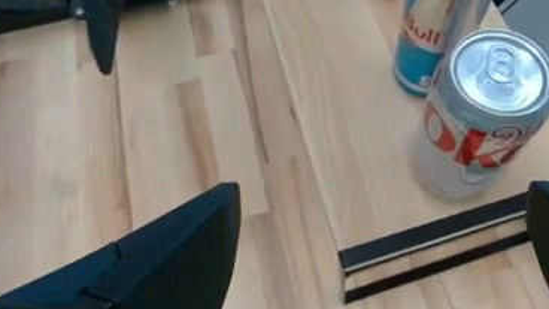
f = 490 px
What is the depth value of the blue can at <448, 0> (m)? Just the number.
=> 0.265
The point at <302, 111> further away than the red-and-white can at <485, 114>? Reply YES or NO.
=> YES.
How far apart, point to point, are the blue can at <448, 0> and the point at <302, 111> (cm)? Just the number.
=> 14.8
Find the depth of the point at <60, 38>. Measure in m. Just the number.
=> 0.617
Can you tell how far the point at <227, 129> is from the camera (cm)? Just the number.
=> 54.4
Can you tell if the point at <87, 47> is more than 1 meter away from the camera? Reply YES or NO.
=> NO.
